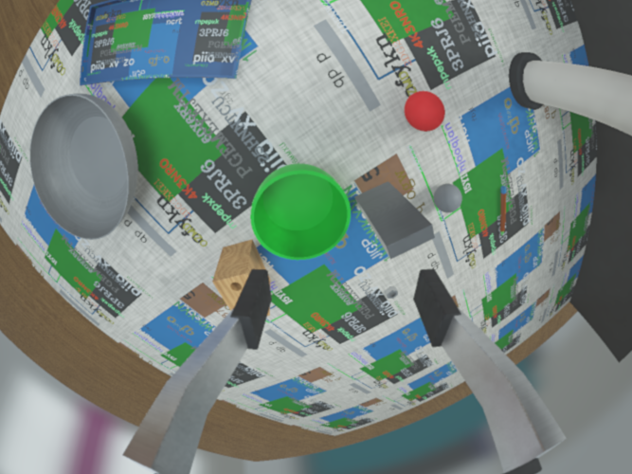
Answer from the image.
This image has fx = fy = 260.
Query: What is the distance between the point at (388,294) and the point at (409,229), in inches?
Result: 8 inches.
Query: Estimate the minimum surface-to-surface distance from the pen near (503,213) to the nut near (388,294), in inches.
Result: 9 inches.
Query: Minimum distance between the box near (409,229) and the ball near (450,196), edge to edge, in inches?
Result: 2 inches.
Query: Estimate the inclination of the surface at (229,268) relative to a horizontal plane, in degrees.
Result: 90°.
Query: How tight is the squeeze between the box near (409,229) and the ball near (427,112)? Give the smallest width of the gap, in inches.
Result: 3 inches.
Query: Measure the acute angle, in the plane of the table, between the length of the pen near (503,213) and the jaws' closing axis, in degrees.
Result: 69°.
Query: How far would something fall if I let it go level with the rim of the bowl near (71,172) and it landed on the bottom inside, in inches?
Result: 2 inches.
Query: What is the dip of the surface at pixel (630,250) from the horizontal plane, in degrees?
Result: 90°.
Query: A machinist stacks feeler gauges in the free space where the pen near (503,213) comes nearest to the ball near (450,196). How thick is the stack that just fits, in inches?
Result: 4 inches.
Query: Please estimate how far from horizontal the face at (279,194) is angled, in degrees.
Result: 0°.
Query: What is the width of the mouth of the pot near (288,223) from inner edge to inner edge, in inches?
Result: 4 inches.
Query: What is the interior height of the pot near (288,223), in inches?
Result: 2 inches.
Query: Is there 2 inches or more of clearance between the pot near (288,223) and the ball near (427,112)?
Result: Yes.
